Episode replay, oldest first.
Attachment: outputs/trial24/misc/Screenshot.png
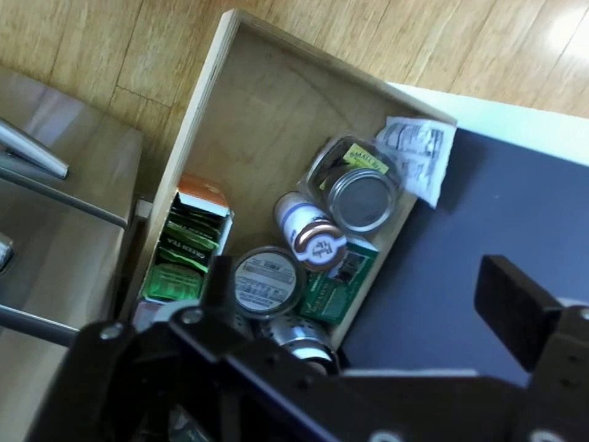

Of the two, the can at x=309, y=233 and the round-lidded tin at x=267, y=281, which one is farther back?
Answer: round-lidded tin
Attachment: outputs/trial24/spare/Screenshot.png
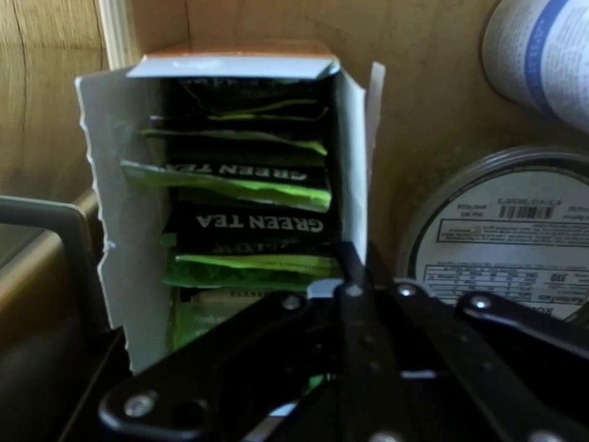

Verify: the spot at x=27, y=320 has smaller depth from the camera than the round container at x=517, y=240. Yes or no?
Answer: yes
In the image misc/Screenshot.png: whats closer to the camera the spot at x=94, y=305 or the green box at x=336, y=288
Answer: spot at x=94, y=305
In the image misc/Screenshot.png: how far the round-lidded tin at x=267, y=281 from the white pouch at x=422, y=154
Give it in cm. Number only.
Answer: 28.0
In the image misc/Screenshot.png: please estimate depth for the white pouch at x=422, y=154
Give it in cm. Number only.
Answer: 62.2
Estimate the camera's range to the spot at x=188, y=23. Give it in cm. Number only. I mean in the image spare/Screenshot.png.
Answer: 23.9
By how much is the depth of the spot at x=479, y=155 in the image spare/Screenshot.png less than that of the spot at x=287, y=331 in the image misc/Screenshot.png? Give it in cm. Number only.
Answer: 43.2
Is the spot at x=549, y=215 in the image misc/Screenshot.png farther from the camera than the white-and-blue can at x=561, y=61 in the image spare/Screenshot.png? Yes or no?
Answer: yes
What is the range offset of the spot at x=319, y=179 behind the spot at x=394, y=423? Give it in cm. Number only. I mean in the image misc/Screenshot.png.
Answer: 55.6
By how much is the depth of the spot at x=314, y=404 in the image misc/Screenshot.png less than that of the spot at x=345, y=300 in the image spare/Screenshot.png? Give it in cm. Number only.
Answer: 4.4
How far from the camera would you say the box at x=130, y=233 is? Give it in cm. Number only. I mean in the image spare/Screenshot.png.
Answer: 16.6
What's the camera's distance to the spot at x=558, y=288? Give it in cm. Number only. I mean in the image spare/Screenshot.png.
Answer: 23.6
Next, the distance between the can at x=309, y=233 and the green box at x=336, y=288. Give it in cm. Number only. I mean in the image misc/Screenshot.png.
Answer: 14.1
